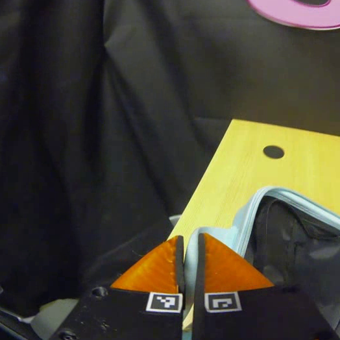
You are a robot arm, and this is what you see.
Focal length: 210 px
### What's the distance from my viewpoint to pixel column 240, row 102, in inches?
15.2 in

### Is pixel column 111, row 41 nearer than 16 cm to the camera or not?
no

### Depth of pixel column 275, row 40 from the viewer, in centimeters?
24.7 cm

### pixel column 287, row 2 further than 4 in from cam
yes

